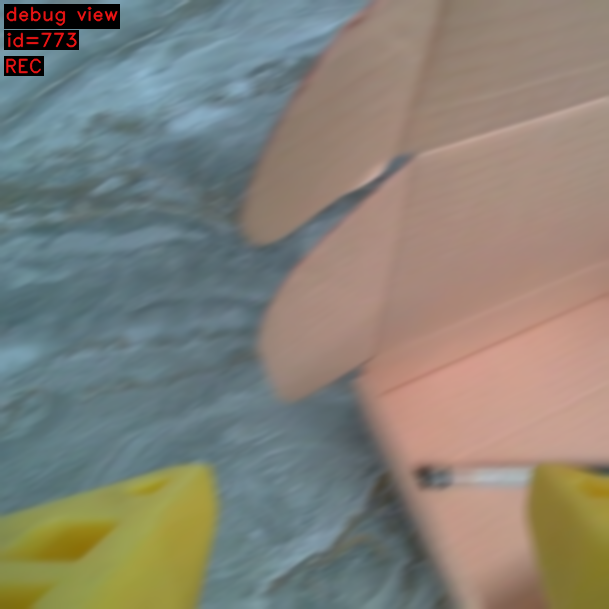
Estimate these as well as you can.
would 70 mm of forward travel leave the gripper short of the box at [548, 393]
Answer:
yes
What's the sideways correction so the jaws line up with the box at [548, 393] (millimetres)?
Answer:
80 right
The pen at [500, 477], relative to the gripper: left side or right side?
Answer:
right
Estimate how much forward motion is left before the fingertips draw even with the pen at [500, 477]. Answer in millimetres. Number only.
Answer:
84
